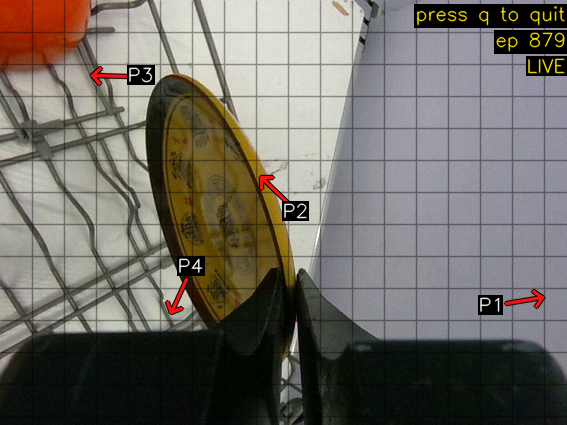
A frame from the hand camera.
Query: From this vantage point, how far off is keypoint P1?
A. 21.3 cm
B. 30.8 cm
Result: B
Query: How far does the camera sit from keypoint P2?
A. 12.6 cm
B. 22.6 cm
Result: A
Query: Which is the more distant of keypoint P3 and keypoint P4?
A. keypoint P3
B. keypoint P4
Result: B
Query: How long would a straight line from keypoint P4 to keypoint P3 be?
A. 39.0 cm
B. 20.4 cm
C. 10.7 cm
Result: B
